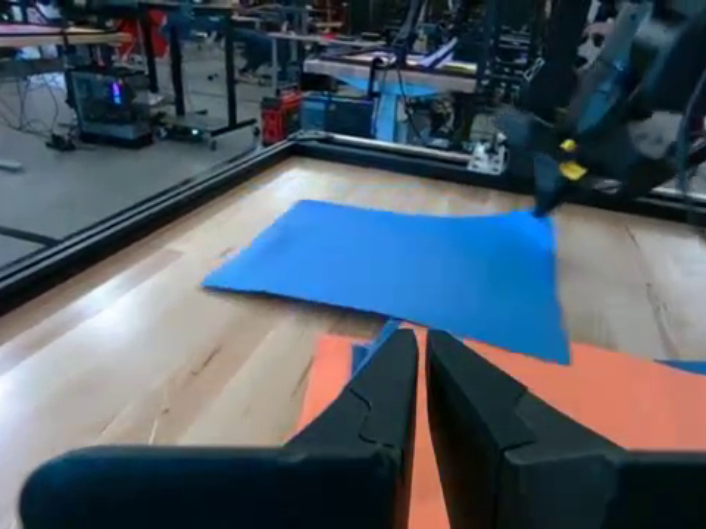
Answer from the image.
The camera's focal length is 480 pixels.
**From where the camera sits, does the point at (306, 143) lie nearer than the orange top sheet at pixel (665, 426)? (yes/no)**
No

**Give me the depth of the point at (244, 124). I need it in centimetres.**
401.5 centimetres

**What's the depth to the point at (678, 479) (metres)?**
0.033 metres

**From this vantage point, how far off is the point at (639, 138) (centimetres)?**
37.4 centimetres

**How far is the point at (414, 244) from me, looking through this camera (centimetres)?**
52.5 centimetres

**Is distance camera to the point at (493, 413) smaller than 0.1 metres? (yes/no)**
Yes

